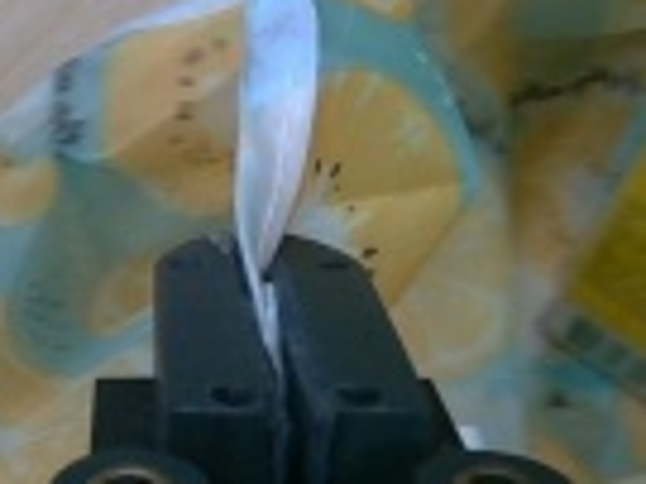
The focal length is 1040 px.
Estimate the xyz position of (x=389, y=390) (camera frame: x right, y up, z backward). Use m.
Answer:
(0.005, -0.012, -0.083)

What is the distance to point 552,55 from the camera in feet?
0.852

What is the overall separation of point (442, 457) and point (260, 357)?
0.061ft

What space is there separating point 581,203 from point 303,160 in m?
0.152

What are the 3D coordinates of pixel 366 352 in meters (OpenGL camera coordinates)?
(0.003, -0.009, -0.088)

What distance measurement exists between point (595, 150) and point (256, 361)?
0.622 feet

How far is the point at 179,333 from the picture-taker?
0.302 ft

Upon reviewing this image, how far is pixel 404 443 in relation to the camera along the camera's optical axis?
8.0 cm

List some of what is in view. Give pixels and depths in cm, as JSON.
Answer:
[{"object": "bag", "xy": [375, 146], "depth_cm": 13.8}]

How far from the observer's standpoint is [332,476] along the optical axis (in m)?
0.080

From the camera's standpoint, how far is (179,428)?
0.261 feet

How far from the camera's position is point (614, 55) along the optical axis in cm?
26.2

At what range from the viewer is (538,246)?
25.3 centimetres

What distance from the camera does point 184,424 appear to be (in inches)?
3.13

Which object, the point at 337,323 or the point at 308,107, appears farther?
the point at 308,107

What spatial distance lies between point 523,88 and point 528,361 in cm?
6.9
